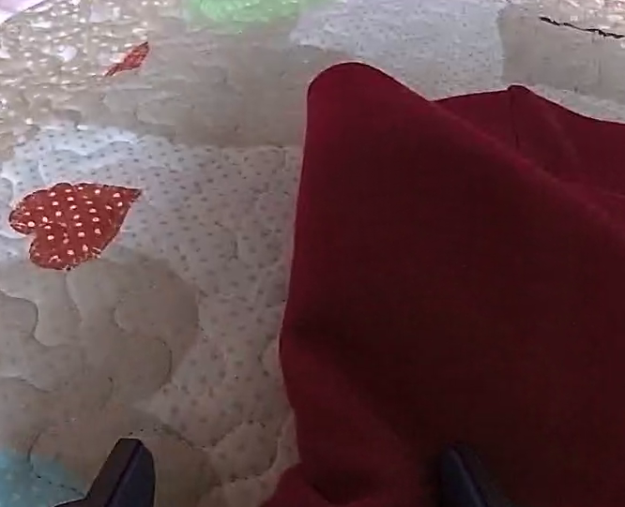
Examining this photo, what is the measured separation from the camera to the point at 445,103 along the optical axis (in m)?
0.20

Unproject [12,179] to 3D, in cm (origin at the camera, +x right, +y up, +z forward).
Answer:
(-11.1, 3.0, 19.5)

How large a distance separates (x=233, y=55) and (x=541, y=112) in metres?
0.14

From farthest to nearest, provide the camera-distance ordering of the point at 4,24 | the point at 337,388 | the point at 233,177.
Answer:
the point at 4,24 > the point at 233,177 > the point at 337,388

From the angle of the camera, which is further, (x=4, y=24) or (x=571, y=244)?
(x=4, y=24)

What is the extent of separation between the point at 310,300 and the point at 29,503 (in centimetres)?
8.5

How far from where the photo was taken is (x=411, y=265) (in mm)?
138

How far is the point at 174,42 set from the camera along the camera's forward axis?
0.878 feet

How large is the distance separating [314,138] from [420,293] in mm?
57

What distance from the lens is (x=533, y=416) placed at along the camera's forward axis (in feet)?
0.40

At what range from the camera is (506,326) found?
131 mm

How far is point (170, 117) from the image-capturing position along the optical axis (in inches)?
8.83

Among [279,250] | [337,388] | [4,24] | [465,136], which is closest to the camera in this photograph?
[337,388]

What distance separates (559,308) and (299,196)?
0.244ft

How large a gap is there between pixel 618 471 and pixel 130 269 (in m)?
0.14

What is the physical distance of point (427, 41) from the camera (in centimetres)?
27.5

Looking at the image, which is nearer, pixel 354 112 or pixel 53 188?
pixel 354 112

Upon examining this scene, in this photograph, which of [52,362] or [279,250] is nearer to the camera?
[52,362]

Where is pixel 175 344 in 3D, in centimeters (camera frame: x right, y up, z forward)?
(-3.7, -2.4, 15.2)

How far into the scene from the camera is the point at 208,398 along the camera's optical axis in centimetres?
14.2

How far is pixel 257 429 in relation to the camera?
0.14 metres

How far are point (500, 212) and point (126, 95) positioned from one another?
0.17 m

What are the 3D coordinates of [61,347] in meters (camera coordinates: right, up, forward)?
(-0.070, -0.025, 0.148)
